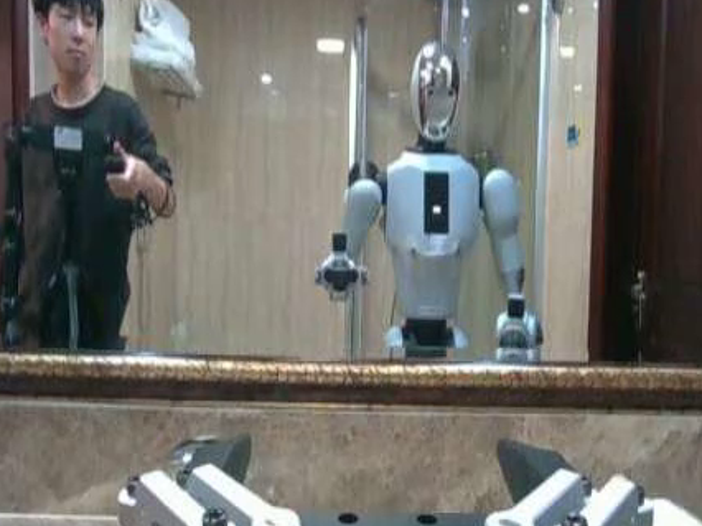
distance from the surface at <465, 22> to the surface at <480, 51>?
6.9 cm or so.
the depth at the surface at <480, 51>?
Roughly 135.4 cm.
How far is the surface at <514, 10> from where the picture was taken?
That's 129.5 cm.
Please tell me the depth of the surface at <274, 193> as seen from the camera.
Depth: 147.6 cm.
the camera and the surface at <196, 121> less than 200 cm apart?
yes
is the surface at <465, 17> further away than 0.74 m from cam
yes
